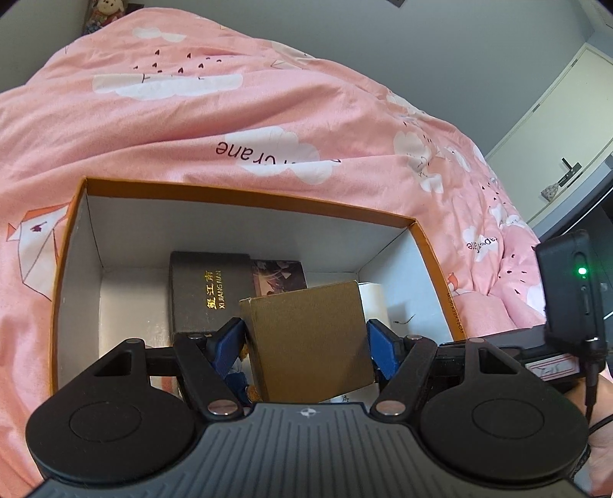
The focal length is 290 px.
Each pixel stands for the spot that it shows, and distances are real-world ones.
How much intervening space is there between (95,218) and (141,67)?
1.384 feet

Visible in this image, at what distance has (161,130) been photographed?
26.8 centimetres

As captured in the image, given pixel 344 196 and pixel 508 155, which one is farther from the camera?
pixel 508 155

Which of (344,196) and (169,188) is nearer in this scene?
(169,188)

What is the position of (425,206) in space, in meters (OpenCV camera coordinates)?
(0.212, -0.091, 0.485)

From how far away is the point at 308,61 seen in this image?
0.711m

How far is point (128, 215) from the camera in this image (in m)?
0.172

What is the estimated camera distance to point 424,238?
27.3cm

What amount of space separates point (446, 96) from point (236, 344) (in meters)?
2.288

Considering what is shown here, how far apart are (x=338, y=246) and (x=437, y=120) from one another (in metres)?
1.040

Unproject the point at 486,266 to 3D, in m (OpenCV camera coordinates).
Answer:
(0.395, 0.023, 0.549)

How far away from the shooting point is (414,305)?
0.281m

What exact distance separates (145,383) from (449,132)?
52.30 inches

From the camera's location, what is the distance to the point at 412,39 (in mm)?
1386

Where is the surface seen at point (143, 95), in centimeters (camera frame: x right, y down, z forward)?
(-20.7, -20.2, 27.4)

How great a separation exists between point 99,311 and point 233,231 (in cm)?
13.9

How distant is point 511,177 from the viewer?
189.8 centimetres

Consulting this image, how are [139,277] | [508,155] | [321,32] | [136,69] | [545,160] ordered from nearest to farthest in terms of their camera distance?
[139,277]
[136,69]
[321,32]
[545,160]
[508,155]

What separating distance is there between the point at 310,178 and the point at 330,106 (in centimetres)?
15.7

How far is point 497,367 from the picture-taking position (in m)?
0.071

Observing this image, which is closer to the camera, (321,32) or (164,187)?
(164,187)

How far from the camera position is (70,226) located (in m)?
0.116

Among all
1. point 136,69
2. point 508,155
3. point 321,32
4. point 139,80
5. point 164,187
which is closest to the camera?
point 164,187
